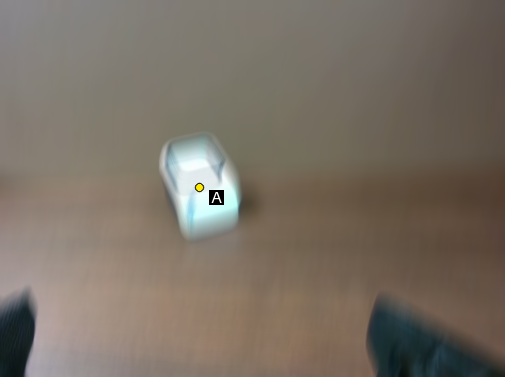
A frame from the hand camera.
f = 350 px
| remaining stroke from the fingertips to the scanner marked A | 15 inches. |
